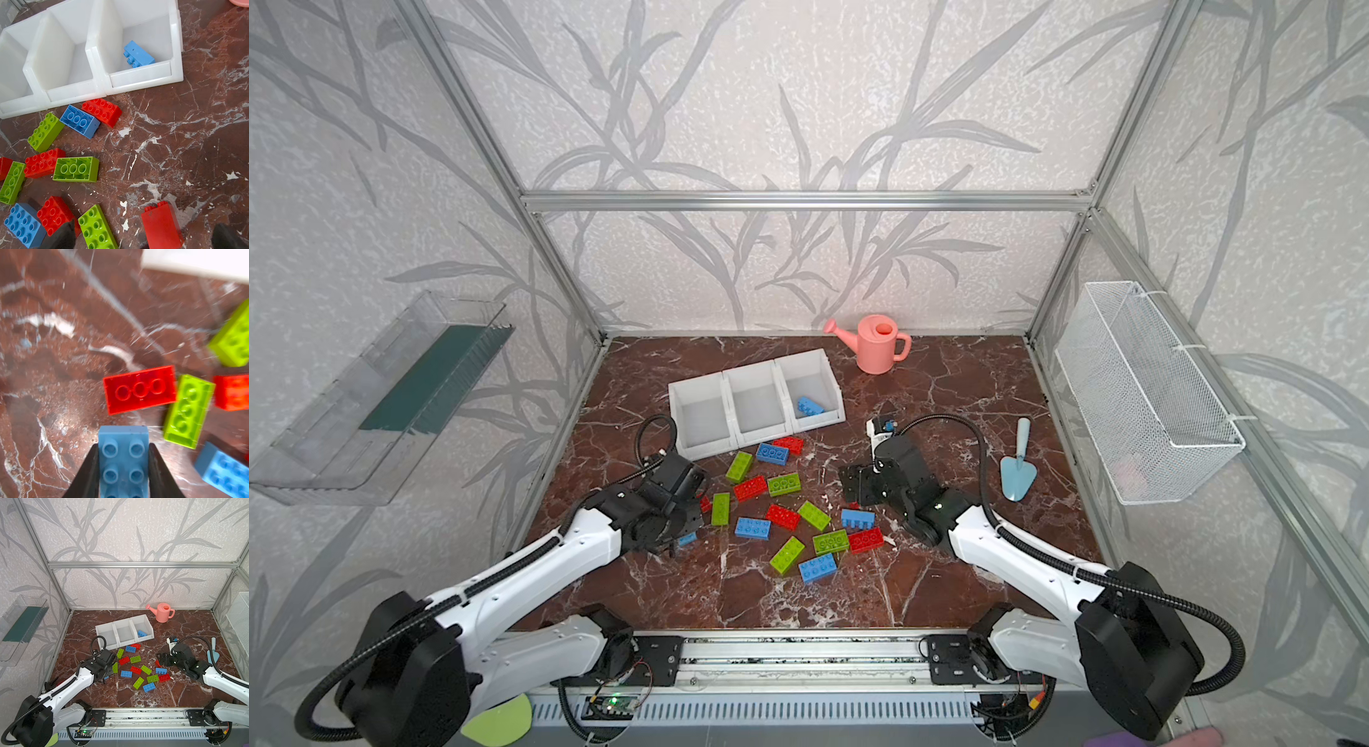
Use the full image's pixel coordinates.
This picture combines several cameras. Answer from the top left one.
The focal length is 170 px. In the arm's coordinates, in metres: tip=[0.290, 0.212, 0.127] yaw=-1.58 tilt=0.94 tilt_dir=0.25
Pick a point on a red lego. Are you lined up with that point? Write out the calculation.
Red lego: at (161, 228)
Where the gripper would land if lowered vertically: (168, 224)
Offset right in the picture ≈ -0.007 m
Offset up in the picture ≈ -0.003 m
Picture right, in the arm's axes = (cos(yaw), sin(yaw)) = (cos(-1.58), sin(-1.58)) = (-0.009, -1.000)
Picture up, in the arm's axes = (-sin(yaw), cos(yaw)) = (1.000, -0.009)
Move = offset right · picture right + offset up · picture up = -0.007 · (-0.009, -1.000) + (-0.003) · (1.000, -0.009) = (-0.003, 0.007) m
Target = tip + move = (0.290, 0.212) + (-0.003, 0.007) = (0.287, 0.219) m
Length of the move = √((-0.003)² + 0.007²) = 0.008 m
Lined up (within 0.02 m)? 0.008 < 0.02, so yes
